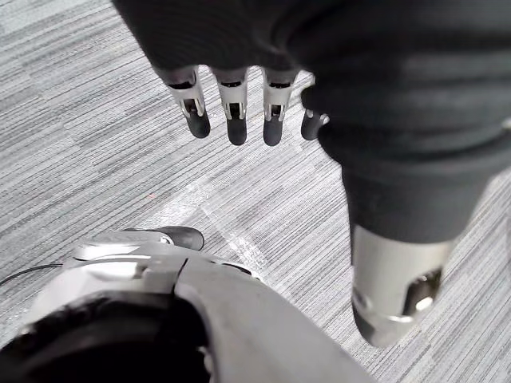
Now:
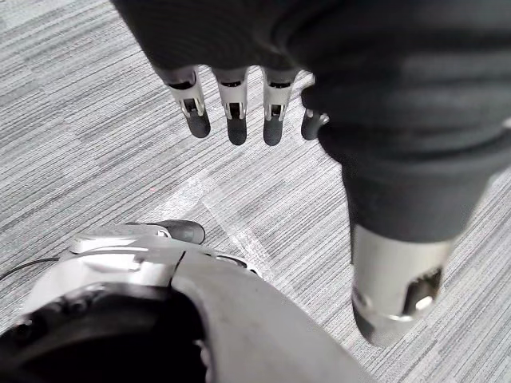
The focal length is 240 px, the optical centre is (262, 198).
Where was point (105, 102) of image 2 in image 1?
[105, 108]
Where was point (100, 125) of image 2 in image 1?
[99, 131]
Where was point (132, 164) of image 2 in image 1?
[132, 171]
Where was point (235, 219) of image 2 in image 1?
[234, 226]
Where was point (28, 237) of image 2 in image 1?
[25, 243]
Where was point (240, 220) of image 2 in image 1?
[239, 226]
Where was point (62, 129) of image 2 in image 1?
[61, 135]
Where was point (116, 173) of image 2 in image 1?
[115, 179]
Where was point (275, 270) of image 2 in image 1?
[274, 276]
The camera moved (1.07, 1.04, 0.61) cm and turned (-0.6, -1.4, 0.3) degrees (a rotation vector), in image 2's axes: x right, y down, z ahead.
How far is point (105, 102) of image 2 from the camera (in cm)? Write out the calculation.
In image 1: (105, 108)
Lens distortion: small
With the camera's turn undone = (105, 108) rotated by (0.6, 1.4, -0.3) degrees = (112, 107)
Parallax in x = 112 - 105 = 7 px, too small to triangulate
Depth ≈ 54.0 cm
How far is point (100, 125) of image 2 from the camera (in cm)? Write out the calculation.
In image 1: (99, 131)
Lens distortion: small
With the camera's turn undone = (99, 131) rotated by (0.6, 1.4, -0.3) degrees = (107, 130)
Parallax in x = 107 - 100 = 7 px, too small to triangulate
Depth ≈ 53.4 cm
